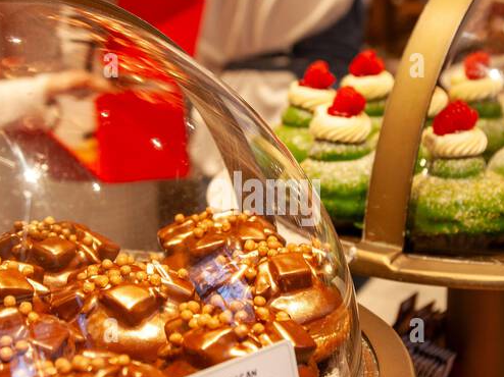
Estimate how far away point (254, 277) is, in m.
1.308
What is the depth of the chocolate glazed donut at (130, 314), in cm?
118.5
